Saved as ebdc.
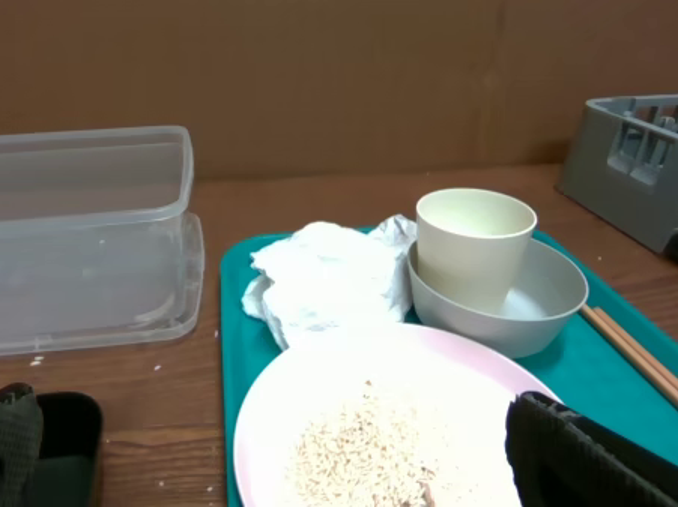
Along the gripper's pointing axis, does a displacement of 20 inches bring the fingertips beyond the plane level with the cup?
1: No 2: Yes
2
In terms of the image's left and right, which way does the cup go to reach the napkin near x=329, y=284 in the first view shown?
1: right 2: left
2
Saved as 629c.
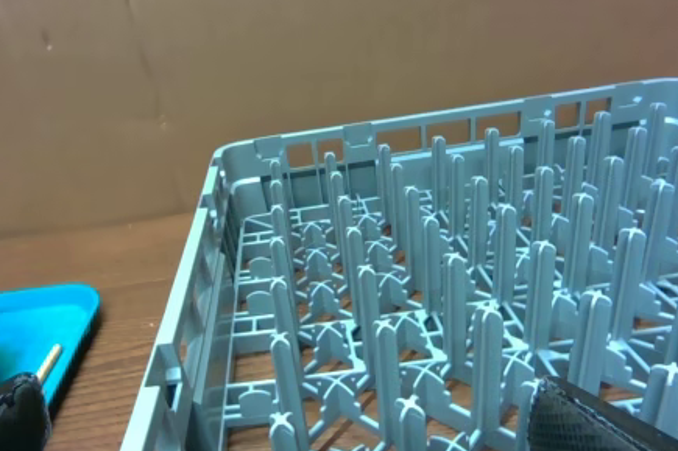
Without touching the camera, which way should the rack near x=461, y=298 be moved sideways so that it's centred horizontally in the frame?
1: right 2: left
2
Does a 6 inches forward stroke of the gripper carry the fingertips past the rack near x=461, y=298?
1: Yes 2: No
2
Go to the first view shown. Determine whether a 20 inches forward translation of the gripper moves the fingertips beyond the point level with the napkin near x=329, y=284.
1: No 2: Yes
2
